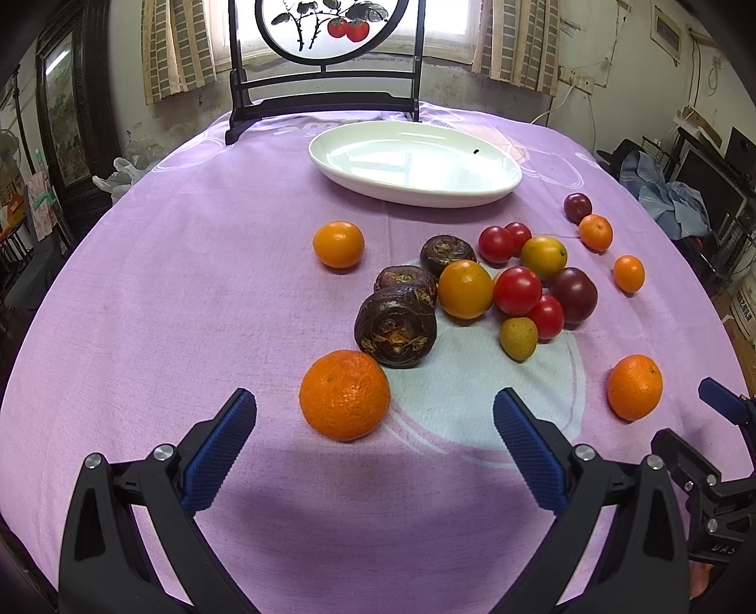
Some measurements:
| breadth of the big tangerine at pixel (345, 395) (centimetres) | 4.3 |
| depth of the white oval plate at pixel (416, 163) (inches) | 13.0 |
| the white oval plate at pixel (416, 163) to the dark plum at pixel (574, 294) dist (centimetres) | 25.4 |
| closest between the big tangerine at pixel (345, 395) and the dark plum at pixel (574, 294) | big tangerine |
